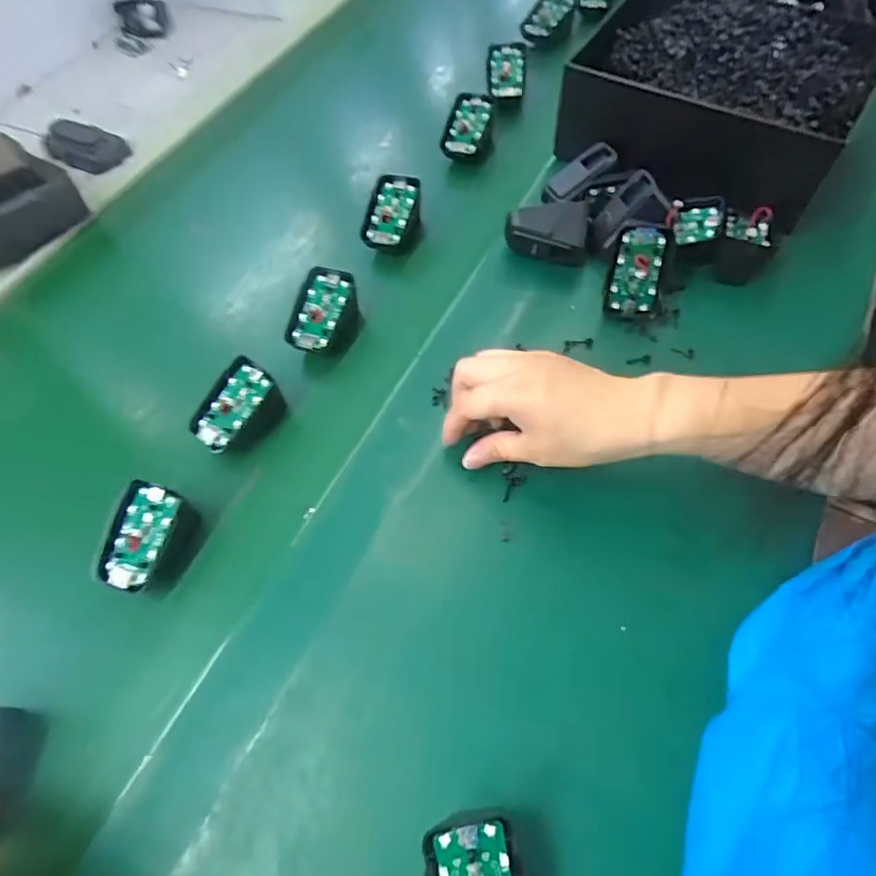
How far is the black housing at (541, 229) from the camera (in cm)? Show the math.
Edges: (504, 231), (589, 231)
True size ≈ 7.2 cm
Size in pixels = 589 - 504 = 85 px
Focal length ≈ 560 px
Distance = focal length × true size / size in pixels = 560 × 7.2 / 85 = 47.4 cm
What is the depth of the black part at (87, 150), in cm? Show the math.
Edges: (47, 129), (130, 156)
True size ≈ 9.6 cm
Size in pixels = √((130 - 47)² + (156 - 129)²) = 87 px
Distance = focal length × true size / size in pixels = 560 × 9.6 / 87 = 61.8 cm
